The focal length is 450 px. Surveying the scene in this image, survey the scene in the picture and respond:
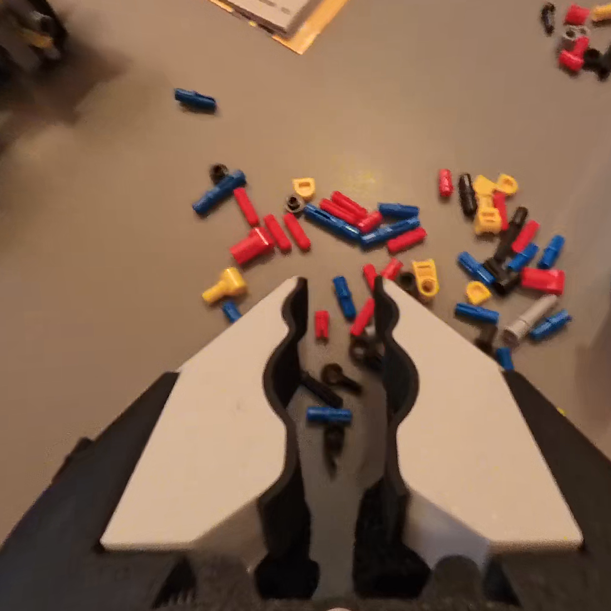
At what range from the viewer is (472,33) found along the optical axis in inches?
7.83

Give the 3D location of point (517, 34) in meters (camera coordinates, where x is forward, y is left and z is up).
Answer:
(0.197, -0.096, 0.120)

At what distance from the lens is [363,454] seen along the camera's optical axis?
0.153m

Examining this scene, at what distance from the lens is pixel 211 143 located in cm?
19.1

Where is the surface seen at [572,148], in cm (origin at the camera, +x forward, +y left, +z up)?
(18.1, -11.3, 6.5)

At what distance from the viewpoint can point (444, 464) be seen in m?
0.071

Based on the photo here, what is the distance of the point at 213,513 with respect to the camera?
67 millimetres

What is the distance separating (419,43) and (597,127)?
0.085 m

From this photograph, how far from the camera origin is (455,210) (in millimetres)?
177

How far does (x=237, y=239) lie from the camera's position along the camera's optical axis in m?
0.179

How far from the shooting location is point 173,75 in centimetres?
20.1

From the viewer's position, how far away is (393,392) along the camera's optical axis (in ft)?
0.348

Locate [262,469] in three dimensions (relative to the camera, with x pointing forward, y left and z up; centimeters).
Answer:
(7.3, 0.6, -2.7)
